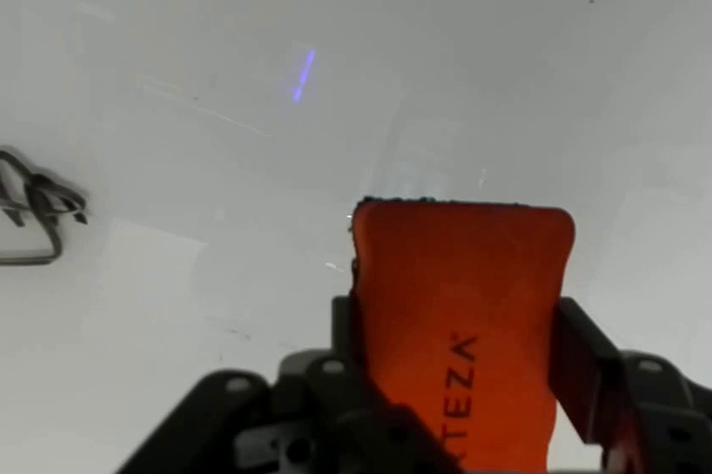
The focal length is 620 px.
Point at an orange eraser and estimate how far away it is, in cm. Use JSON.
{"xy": [461, 261], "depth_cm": 14.6}
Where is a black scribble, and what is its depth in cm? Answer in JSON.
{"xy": [52, 201], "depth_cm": 27.0}
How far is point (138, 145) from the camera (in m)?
0.268
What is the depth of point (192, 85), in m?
0.264
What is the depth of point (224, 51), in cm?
26.2
